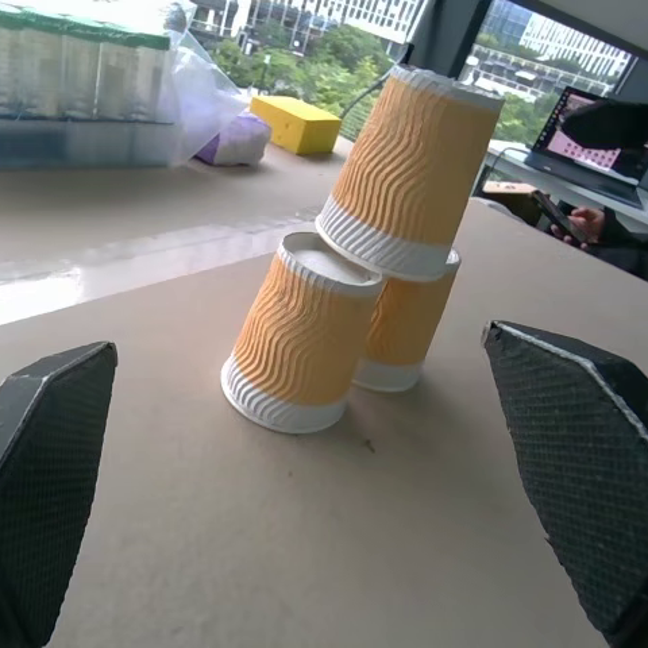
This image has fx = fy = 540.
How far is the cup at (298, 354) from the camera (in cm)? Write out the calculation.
True span ≈ 8.9 cm
Endpoints: (265, 427), (343, 259)
Span in pixels = sqrt((343 - 265)^2 + (427 - 259)^2) = 185 px
Distance = focal length * true span / span in pixels = 540 * 8.9 / 185 = 26.0 cm
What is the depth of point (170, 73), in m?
0.484
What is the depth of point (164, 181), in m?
0.506
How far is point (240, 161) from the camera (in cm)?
59.4
